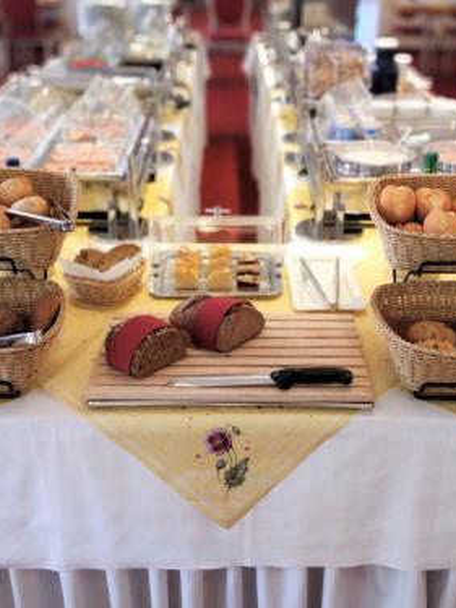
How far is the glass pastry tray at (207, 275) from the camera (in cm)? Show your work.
Edges: (150, 271), (282, 271)
Actual size ≈ 22.2 cm
Size in the image = 282 - 150 = 132 px
Focal length ≈ 810 px
Depth = focal length · actual size / size in the image = 810 · 22.2 / 132 = 136.2 cm
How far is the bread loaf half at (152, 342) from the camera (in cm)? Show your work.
Edges: (104, 345), (190, 345)
Actual size ≈ 11.6 cm
Size in the image = 190 - 104 = 86 px
Depth = focal length · actual size / size in the image = 810 · 11.6 / 86 = 109.3 cm
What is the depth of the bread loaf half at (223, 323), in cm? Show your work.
Edges: (169, 317), (264, 325)
Actual size ≈ 13.4 cm
Size in the image = √((264 - 169)² + (325 - 317)²) = 95 px
Depth = focal length · actual size / size in the image = 810 · 13.4 / 95 = 114.3 cm
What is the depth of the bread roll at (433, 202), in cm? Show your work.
Edges: (416, 204), (451, 204)
Actual size ≈ 5.2 cm
Size in the image = 451 - 416 = 35 px
Depth = focal length · actual size / size in the image = 810 · 5.2 / 35 = 120.3 cm
